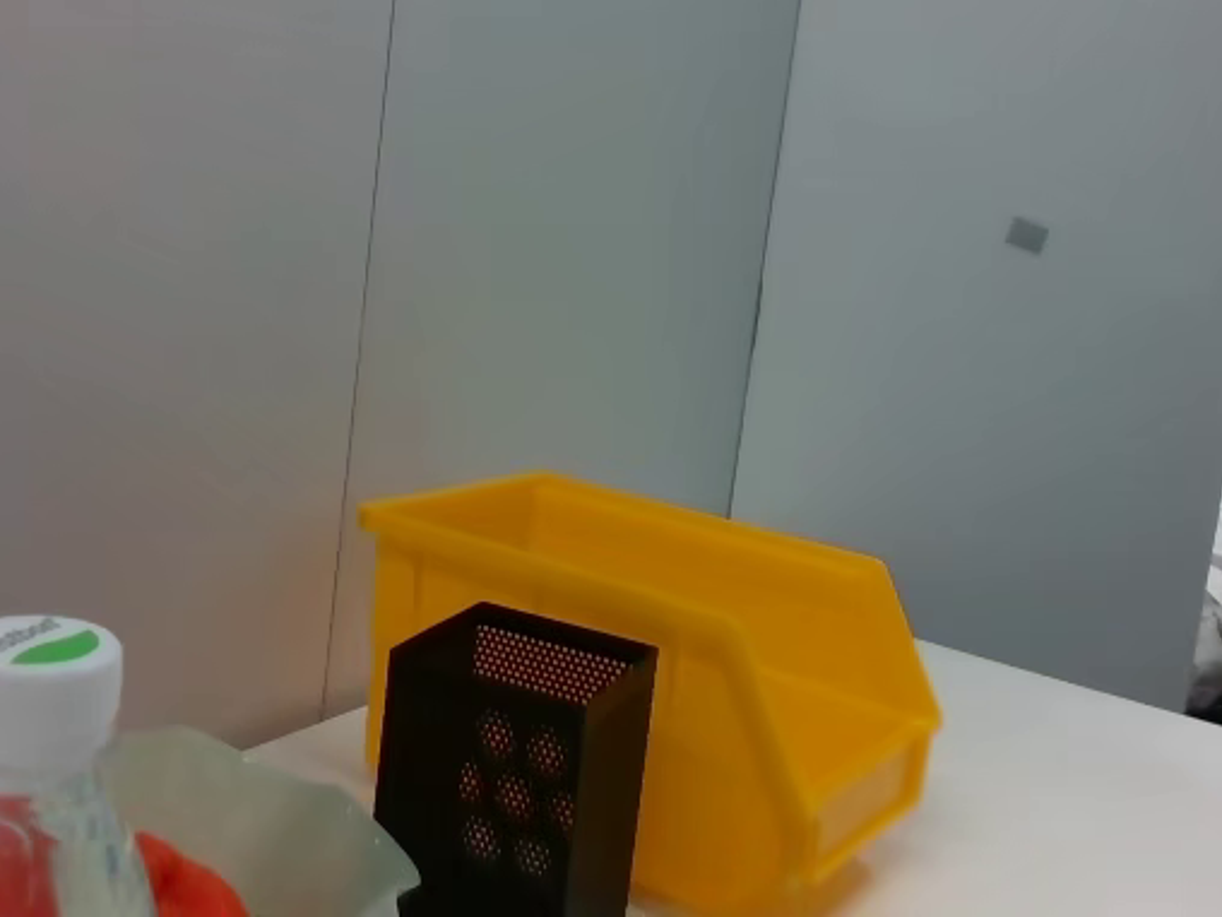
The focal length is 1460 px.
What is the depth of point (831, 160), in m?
1.05
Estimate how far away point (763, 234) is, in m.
1.05
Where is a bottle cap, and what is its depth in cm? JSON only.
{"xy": [27, 687], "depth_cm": 25.3}
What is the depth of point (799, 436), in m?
1.07
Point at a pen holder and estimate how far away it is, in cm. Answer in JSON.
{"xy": [515, 711], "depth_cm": 46.5}
